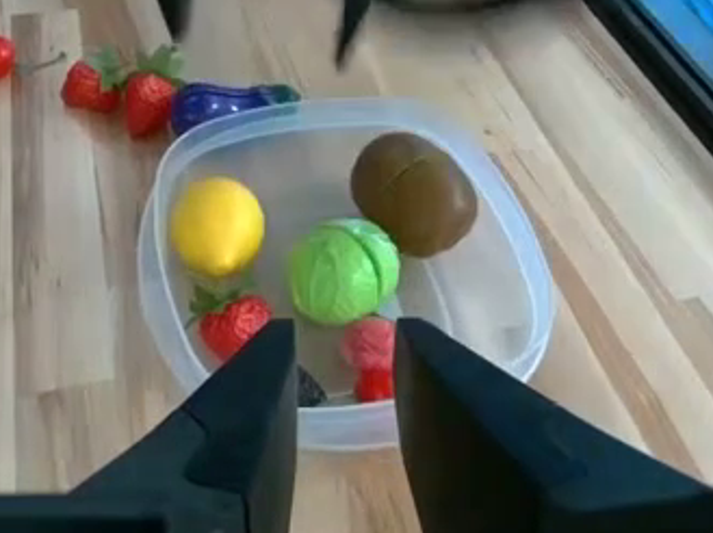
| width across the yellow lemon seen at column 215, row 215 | 4.4 cm |
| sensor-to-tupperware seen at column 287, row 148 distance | 41.1 cm |
